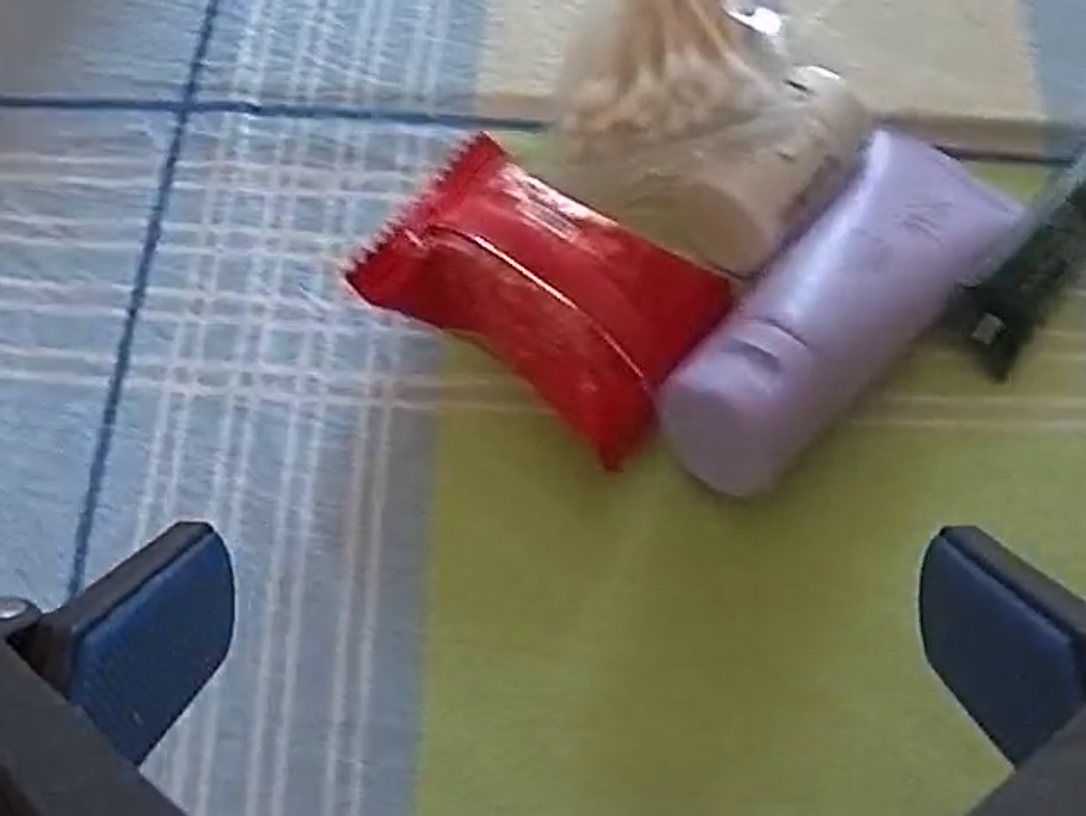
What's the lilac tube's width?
3.2 cm
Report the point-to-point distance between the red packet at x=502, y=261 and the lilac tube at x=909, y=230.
9.2 cm
